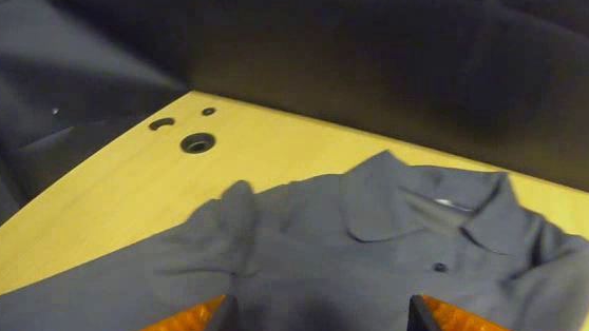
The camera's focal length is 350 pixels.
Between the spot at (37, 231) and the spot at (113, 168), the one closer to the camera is the spot at (37, 231).
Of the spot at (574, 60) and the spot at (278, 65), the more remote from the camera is the spot at (278, 65).
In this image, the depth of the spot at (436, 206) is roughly 14.2 inches.
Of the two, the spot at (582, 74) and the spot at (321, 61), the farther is the spot at (321, 61).
